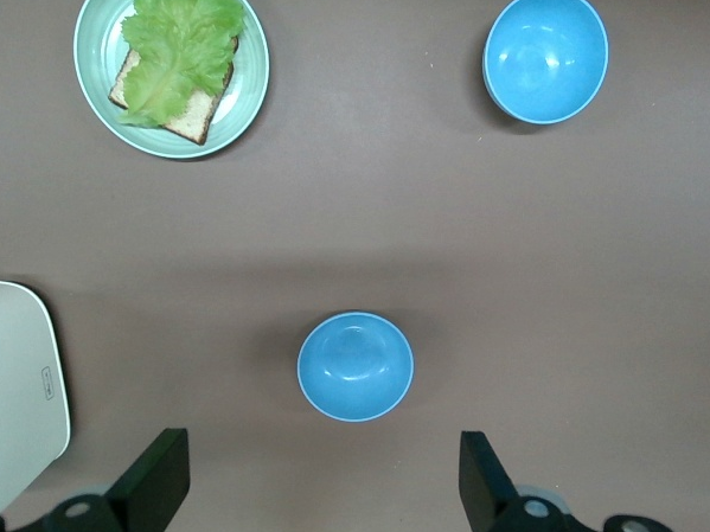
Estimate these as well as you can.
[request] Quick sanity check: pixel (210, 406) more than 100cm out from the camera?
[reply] No
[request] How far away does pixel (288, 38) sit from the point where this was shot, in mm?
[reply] 512
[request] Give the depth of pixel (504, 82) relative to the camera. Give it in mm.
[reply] 527
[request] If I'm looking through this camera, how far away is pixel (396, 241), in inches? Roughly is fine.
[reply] 22
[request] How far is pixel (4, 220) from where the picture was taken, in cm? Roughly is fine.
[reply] 53
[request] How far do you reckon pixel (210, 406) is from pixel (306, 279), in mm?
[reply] 210
